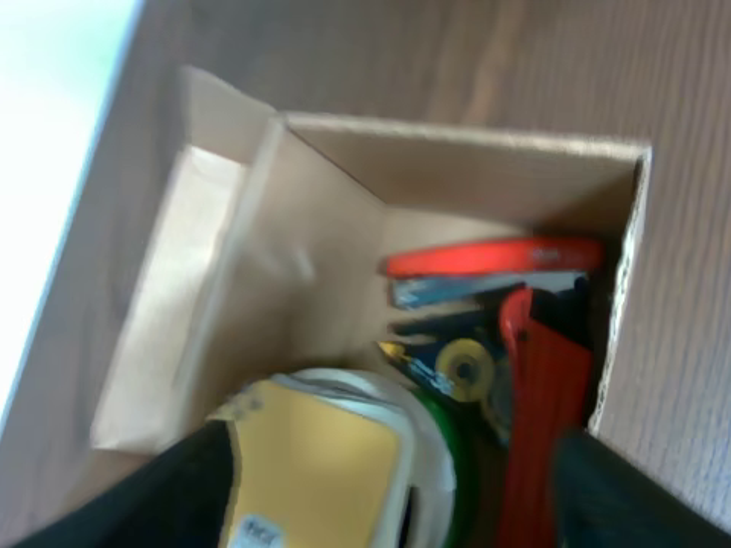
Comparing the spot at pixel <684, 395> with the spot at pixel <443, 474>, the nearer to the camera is the spot at pixel <443, 474>.
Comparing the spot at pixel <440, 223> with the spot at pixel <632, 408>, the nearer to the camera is the spot at pixel <632, 408>.
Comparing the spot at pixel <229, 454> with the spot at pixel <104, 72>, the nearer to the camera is the spot at pixel <229, 454>.
